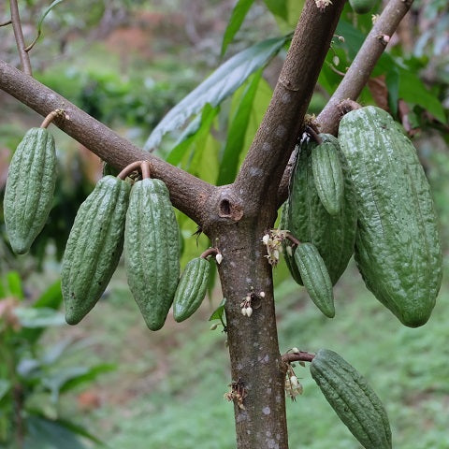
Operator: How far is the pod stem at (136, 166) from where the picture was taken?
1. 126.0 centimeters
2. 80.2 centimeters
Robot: 2
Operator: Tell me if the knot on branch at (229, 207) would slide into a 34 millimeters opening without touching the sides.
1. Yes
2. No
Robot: 1
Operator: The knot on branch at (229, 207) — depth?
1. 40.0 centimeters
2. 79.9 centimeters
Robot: 2
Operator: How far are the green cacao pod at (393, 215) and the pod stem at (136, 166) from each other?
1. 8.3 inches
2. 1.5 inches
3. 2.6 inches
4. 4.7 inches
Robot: 1
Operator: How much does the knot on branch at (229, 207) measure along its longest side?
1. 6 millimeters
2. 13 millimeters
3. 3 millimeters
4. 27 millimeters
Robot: 4
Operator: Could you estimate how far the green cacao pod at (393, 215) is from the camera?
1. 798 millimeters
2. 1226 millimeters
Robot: 1
